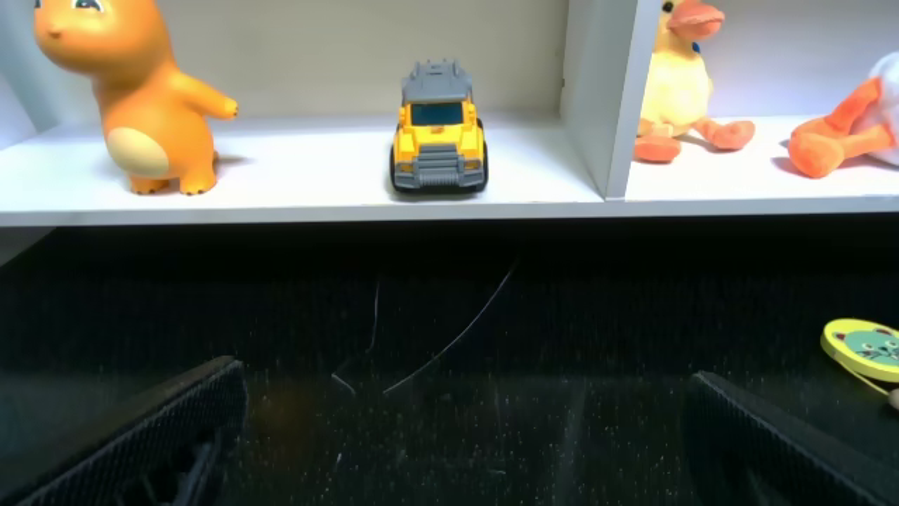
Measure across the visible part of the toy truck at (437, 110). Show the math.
Actual size ~ 8.4 cm
Edges: (436, 64), (439, 189)
Apparent size = sqrt((439 - 436)**2 + (189 - 64)**2) = 125 px
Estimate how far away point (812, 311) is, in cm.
32.8
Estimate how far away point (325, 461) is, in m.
0.249
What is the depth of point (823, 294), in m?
0.342
